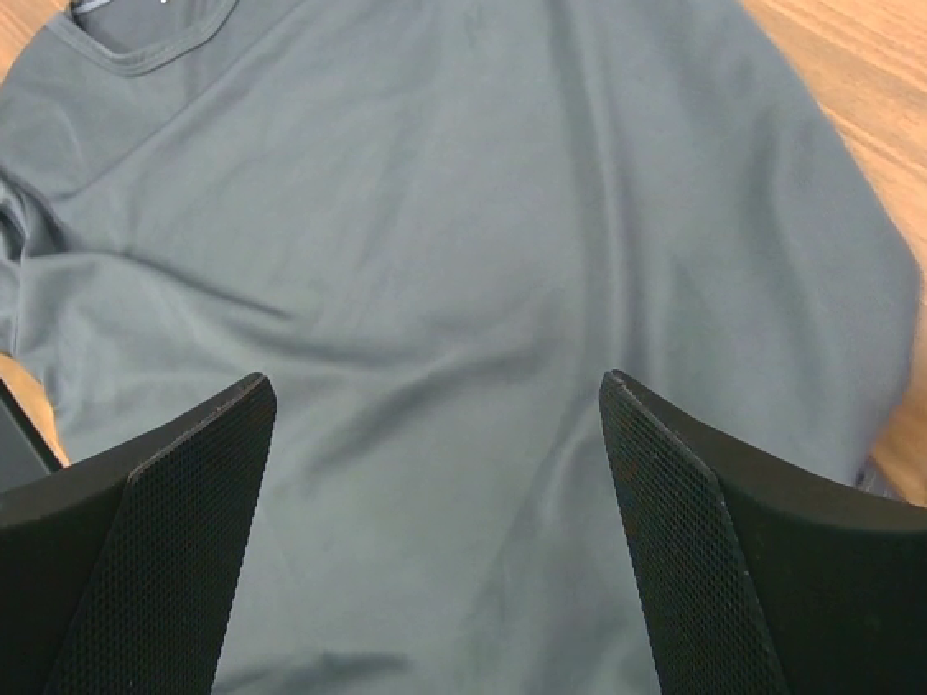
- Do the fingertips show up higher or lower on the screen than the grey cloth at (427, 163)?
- In the photo, the fingertips appear lower than the grey cloth at (427, 163).
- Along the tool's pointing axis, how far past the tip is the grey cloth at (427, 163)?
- 17.2 centimetres from the fingertips.
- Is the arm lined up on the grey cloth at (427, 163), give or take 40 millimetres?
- no
